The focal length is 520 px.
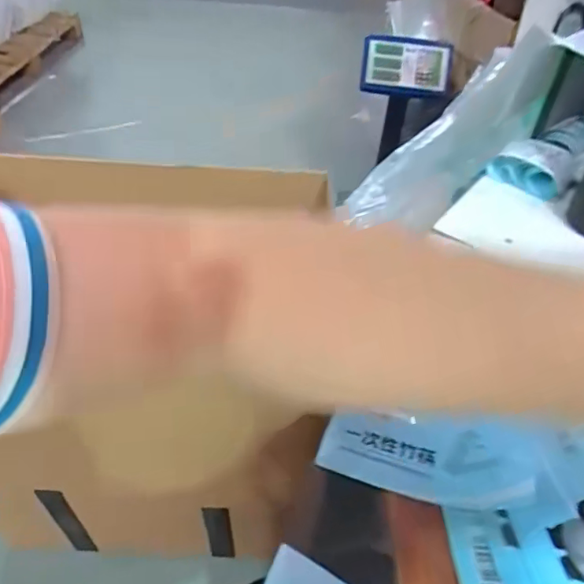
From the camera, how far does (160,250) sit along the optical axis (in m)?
0.211

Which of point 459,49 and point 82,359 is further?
point 459,49

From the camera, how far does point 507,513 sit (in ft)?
1.523

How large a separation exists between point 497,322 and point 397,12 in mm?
1633

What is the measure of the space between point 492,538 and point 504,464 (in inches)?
2.66

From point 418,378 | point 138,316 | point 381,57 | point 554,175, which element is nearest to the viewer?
point 418,378

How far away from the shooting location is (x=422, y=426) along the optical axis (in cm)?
52.0

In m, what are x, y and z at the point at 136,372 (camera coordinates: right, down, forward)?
(-0.081, 0.042, 0.271)

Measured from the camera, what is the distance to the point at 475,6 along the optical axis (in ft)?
4.305

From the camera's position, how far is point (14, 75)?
7.575 feet

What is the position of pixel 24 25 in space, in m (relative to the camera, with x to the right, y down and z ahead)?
(-1.162, -1.158, 2.265)

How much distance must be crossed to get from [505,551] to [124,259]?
16.34 inches

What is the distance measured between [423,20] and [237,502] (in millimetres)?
1447

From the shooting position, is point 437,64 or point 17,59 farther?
point 17,59

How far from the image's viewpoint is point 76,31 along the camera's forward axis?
2.331m

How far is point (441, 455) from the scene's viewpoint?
49.8 cm

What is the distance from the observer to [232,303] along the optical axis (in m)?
0.199

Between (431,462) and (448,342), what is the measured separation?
0.373m

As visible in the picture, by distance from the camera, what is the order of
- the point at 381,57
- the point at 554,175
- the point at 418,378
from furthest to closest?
the point at 381,57 → the point at 554,175 → the point at 418,378

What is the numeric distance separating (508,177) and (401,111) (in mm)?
932

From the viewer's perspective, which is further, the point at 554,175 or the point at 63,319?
the point at 554,175

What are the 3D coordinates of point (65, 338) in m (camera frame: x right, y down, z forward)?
(-0.110, 0.022, 0.253)

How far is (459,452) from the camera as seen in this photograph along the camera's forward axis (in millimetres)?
498
